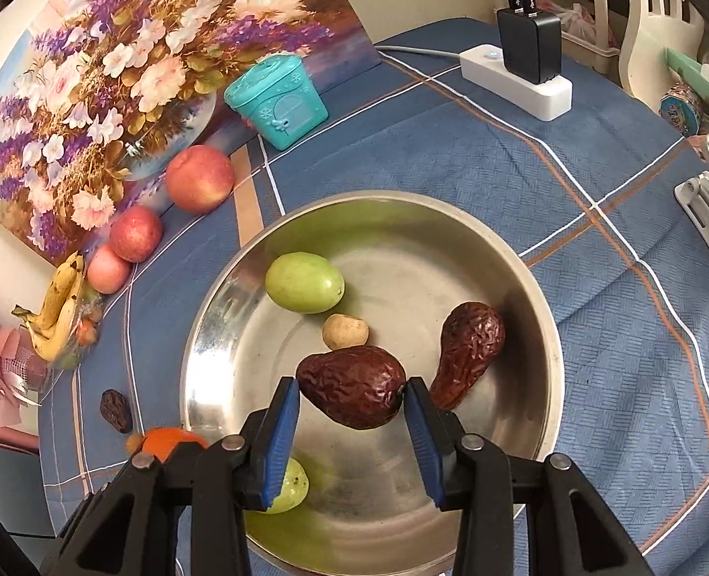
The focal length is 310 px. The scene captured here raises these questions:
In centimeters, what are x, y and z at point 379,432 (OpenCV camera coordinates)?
(1.5, 8.1, 15.9)

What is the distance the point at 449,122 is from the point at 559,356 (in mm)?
206

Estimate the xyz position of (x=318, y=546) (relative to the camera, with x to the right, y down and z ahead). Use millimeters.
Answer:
(-20, 144, 125)

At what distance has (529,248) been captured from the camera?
164mm

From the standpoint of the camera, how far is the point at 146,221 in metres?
0.310

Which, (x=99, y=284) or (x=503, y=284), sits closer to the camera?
(x=503, y=284)

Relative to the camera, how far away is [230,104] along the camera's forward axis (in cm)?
24.6

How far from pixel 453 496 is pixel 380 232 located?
160mm

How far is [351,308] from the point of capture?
196 mm

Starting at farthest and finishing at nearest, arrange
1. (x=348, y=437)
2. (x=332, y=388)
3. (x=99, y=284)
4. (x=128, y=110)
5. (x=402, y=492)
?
(x=99, y=284)
(x=128, y=110)
(x=348, y=437)
(x=402, y=492)
(x=332, y=388)

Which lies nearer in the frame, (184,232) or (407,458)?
(407,458)

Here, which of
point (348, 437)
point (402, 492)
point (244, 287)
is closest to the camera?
point (402, 492)

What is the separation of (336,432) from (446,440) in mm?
111

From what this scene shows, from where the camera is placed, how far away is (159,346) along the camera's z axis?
0.256m

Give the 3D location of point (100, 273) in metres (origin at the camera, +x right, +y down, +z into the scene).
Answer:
(-0.345, -0.026, 0.310)

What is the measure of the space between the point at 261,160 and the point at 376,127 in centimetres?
13.3

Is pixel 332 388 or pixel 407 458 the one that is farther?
pixel 407 458

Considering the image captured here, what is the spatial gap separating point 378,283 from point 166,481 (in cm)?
16.1

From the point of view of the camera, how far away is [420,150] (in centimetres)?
21.8

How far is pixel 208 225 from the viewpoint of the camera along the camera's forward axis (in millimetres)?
292

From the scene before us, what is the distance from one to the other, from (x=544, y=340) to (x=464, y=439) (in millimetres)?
72

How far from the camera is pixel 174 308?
0.863 ft

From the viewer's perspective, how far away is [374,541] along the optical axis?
12.4 cm
